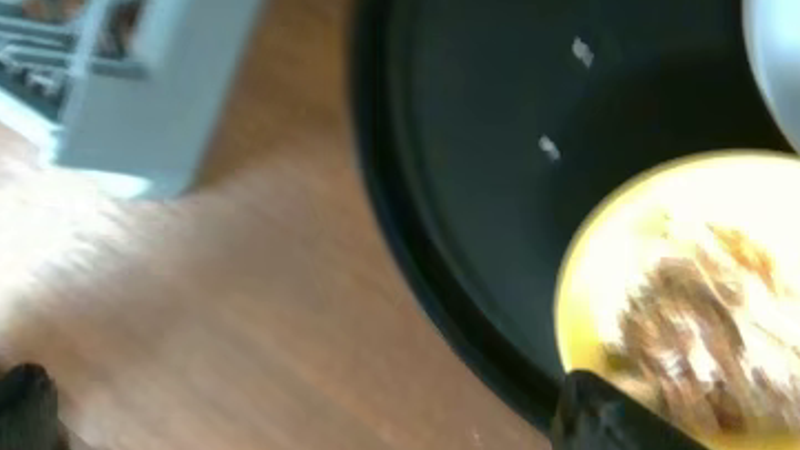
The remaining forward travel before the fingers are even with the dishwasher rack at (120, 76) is 23.8 cm.
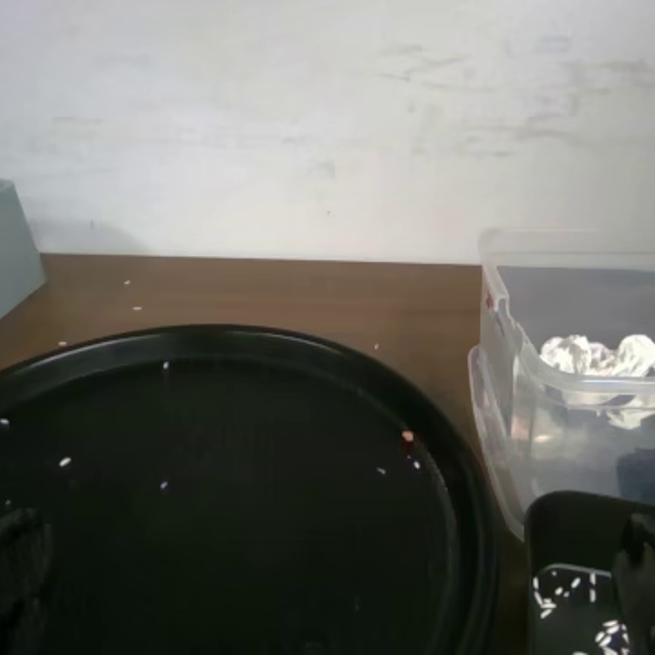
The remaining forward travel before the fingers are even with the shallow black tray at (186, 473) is 20.9 cm.
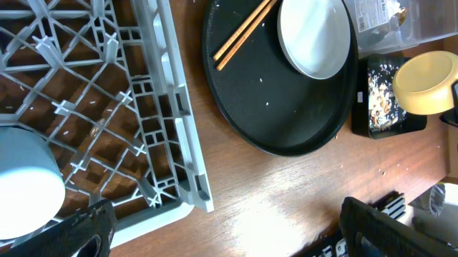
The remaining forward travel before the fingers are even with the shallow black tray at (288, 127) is 32.5 cm.
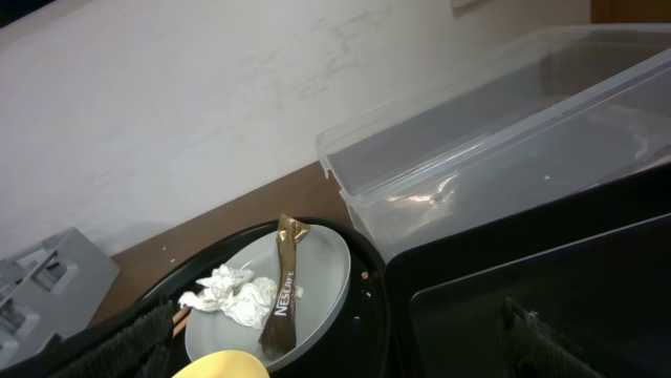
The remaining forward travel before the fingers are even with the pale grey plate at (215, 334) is 18.0 cm.
